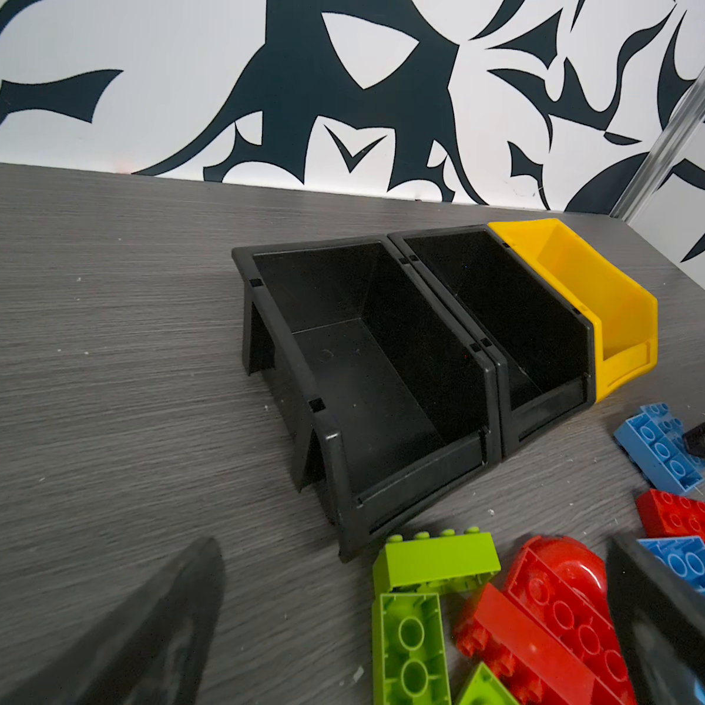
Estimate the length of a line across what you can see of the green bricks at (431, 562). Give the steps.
True size ≈ 6.9 cm
Endpoints: (373, 568), (497, 557)
Size in the image = √((497 - 373)² + (568 - 557)²) = 124 px
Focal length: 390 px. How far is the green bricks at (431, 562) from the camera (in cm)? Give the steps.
Depth = focal length · true size / size in the image = 390 · 6.9 / 124 = 21.7 cm
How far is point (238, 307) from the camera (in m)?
0.332
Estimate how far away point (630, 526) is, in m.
0.300
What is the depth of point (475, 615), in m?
0.197
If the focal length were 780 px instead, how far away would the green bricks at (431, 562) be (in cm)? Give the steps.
Depth = focal length · true size / size in the image = 780 · 6.9 / 124 = 43.4 cm
